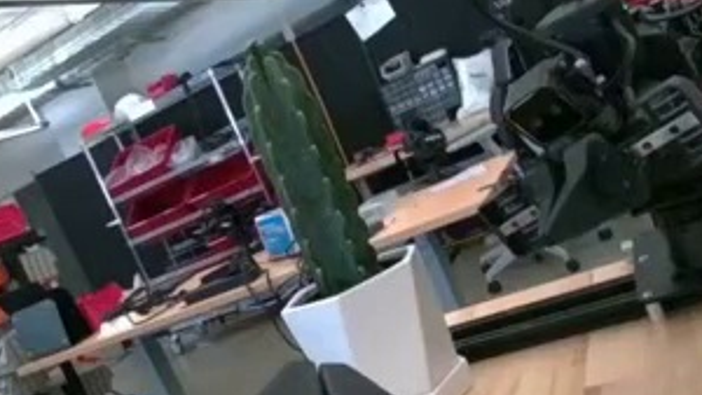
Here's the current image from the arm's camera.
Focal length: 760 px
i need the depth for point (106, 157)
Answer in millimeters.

It's about 5396 millimeters away.

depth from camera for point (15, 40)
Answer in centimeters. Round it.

Close to 524 centimeters.

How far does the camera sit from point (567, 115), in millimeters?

That's 584 millimeters.

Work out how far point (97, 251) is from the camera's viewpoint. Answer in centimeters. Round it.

That's 533 centimeters.

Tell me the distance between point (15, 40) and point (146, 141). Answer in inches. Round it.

Around 47 inches.

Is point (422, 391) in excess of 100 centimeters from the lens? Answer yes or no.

No.

